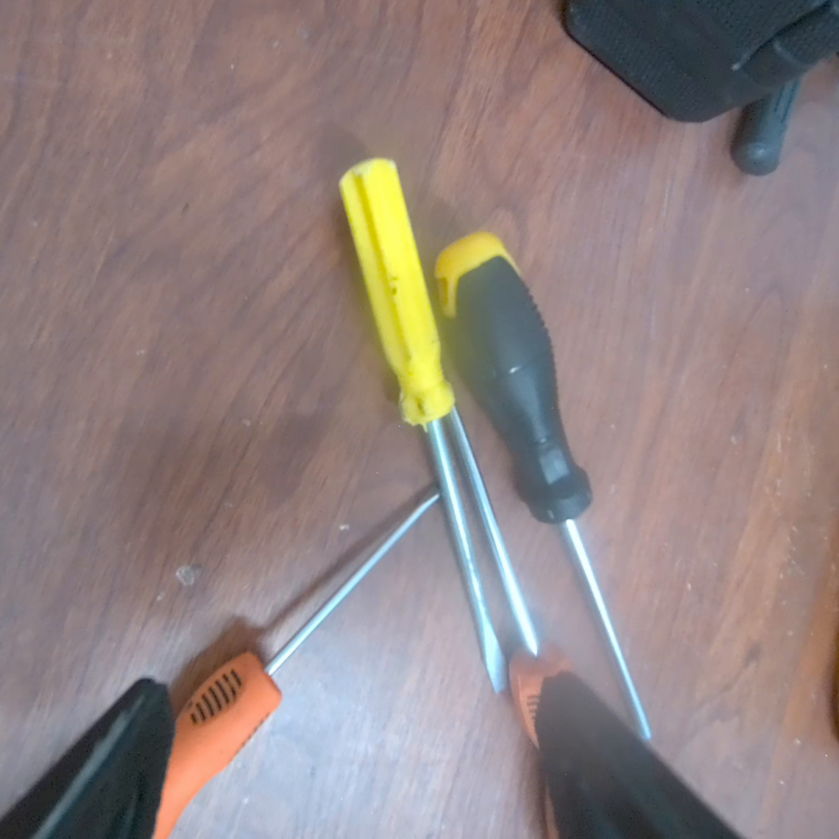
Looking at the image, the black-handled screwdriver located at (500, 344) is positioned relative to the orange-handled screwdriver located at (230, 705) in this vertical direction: up.
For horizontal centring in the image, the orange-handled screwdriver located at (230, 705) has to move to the right.
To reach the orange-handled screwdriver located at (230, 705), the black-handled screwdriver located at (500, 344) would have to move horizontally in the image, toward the left.
